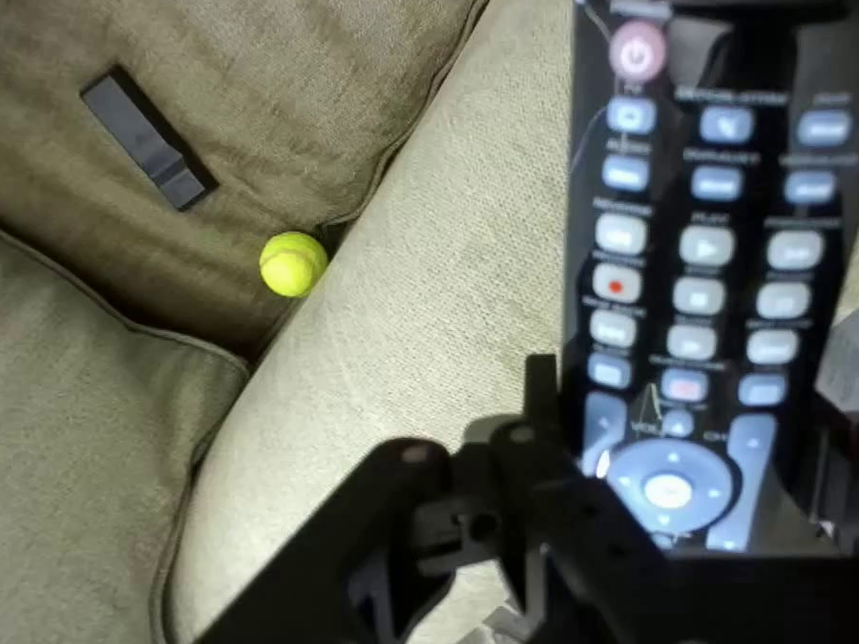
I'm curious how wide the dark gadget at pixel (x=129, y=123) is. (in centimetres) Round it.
5

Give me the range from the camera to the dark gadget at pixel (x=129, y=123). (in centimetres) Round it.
64

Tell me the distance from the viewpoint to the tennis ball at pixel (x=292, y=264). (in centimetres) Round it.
69

